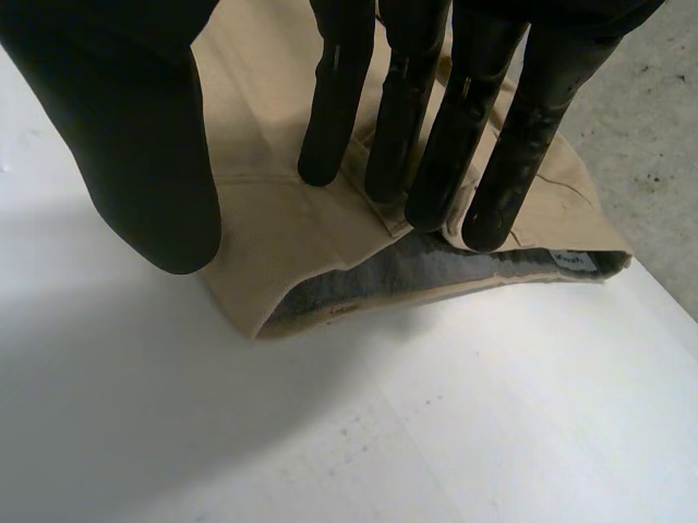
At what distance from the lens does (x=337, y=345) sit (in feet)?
0.456

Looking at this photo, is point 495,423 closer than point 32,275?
No

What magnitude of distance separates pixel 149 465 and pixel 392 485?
6.3 centimetres

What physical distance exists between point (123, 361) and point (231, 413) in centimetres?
2.9

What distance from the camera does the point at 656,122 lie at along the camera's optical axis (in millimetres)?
517

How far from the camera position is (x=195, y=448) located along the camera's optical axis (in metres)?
0.098

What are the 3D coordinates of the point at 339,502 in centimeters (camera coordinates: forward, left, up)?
(10.5, 0.1, -6.0)

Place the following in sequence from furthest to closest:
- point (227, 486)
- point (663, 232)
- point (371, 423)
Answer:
point (663, 232), point (371, 423), point (227, 486)

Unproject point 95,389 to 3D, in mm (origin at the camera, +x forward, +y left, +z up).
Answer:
(96, 56, -30)

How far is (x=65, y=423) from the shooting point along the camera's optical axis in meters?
0.089

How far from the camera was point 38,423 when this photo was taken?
0.087 meters

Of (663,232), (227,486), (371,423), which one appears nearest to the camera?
(227,486)

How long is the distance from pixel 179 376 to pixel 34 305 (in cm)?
3.7

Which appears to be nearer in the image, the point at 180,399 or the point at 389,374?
the point at 180,399

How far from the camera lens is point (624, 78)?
532mm

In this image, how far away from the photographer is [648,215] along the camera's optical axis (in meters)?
0.534

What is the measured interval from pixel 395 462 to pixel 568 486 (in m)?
0.084

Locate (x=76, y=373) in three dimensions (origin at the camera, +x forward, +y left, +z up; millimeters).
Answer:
(96, 60, -26)

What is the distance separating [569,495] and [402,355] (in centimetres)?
8.2

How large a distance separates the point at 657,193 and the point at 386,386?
1.808 ft

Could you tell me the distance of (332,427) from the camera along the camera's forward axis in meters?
0.117

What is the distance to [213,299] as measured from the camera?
12.2 centimetres

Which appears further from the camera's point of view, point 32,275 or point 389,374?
point 389,374
